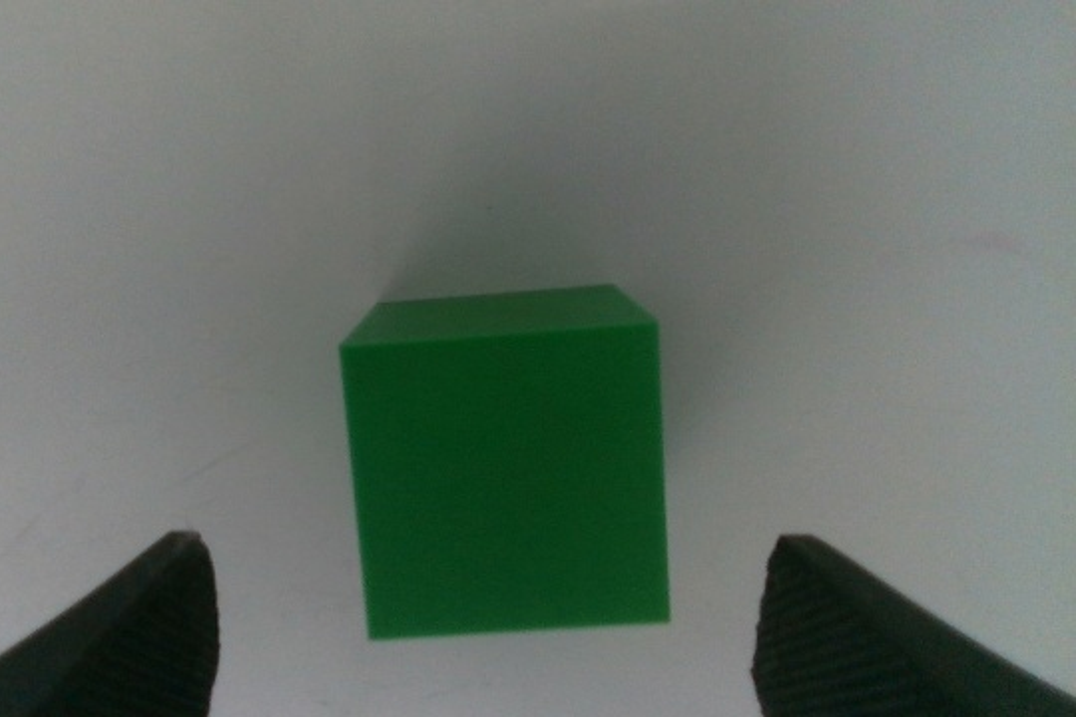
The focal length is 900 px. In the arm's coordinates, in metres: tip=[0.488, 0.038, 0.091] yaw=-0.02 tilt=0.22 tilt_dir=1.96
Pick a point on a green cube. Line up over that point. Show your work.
Green cube: at (503, 381)
Where the gripper would land: (495, 533)
Offset right in the image ≈ 0.001 m
Offset up in the image ≈ 0.024 m
Image right, in the arm's axes = (cos(yaw), sin(yaw)) = (cos(-0.02), sin(-0.02)) = (1.000, -0.020)
Image up, in the arm's axes = (-sin(yaw), cos(yaw)) = (0.020, 1.000)
Move = offset right × image right + offset up × image up = 0.001 × (1.000, -0.020) + 0.024 × (0.020, 1.000) = (0.001, 0.024) m
Goal = tip + move = (0.488, 0.038) + (0.001, 0.024) = (0.489, 0.062) m
Length of the move = √(0.001² + 0.024²) = 0.024 m
Already lined up (within 0.02 m)? 0.024 ≥ 0.02, so no
